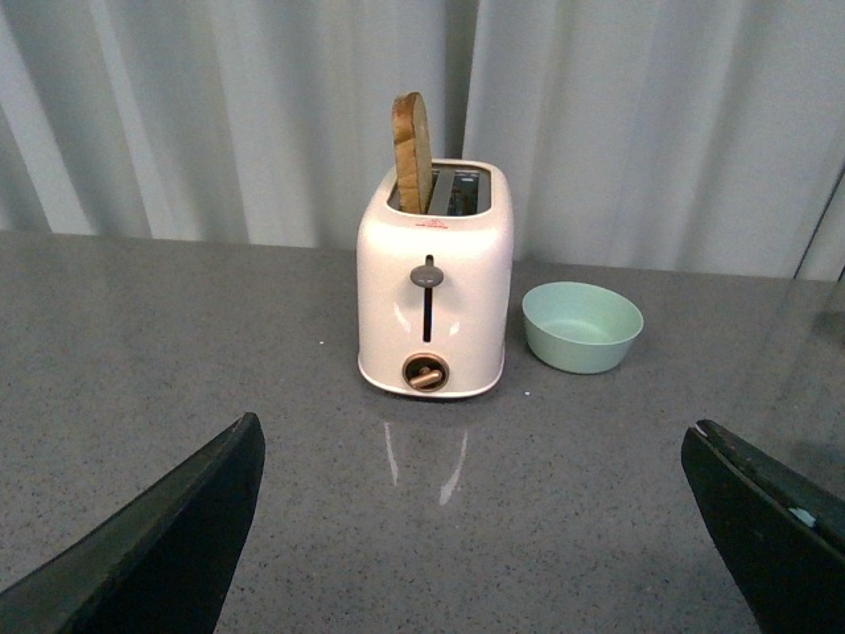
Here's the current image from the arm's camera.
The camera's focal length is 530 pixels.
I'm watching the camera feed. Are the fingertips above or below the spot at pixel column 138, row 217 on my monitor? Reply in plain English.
The fingertips appear below the spot at pixel column 138, row 217 in the shot.
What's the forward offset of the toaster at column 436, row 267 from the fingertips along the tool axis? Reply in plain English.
The gripper's remaining advance to be level with the toaster at column 436, row 267 is 27.7 centimeters.
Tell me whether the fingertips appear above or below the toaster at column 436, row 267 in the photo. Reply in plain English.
In the photo, the fingertips are below the toaster at column 436, row 267.
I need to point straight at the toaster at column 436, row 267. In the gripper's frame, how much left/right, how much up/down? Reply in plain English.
Aligning the claw with the toaster at column 436, row 267 in the gripper's frame takes 0.2 centimeters to the right and 8.7 centimeters down.
